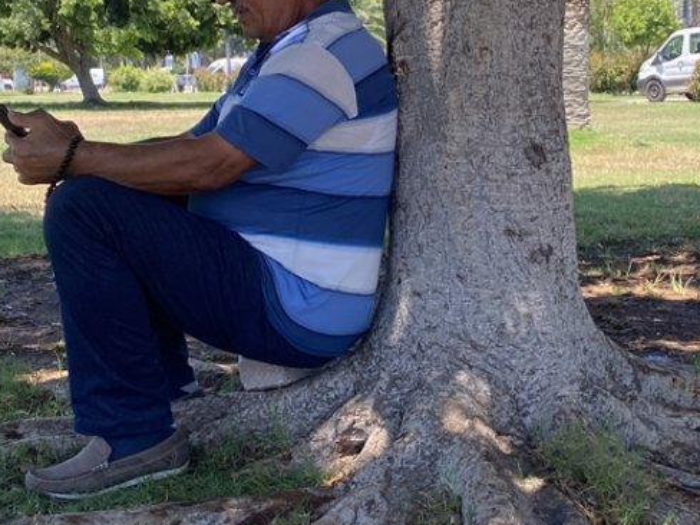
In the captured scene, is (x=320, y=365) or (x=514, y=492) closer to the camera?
(x=514, y=492)

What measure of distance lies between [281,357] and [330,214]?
434 millimetres

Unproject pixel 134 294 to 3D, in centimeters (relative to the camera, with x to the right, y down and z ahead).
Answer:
(-51, 7, 302)

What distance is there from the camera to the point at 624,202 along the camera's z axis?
977 centimetres

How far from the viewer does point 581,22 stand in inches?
652

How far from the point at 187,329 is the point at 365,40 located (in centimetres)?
83

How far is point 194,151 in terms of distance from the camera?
2.87 metres

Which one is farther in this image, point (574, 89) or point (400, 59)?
point (574, 89)

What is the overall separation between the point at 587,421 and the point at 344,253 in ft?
2.39

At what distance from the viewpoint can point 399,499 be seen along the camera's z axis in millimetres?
2843

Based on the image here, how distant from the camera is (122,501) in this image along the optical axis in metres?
3.13

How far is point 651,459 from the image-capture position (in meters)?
3.19

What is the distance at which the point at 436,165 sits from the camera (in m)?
3.17

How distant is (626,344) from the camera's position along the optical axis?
16.3 feet

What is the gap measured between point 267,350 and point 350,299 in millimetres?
252

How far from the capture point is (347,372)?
10.9 ft

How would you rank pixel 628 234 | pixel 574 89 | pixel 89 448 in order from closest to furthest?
pixel 89 448 → pixel 628 234 → pixel 574 89

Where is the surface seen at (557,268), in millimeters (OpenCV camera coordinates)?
(527, 16, 3235)

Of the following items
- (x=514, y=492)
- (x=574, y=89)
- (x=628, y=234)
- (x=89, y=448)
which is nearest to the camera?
(x=514, y=492)

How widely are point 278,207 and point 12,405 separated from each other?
5.08ft

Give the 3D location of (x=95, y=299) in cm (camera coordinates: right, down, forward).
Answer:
(-59, 8, 300)

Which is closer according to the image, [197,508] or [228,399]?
[197,508]

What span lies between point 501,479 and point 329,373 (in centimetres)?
73
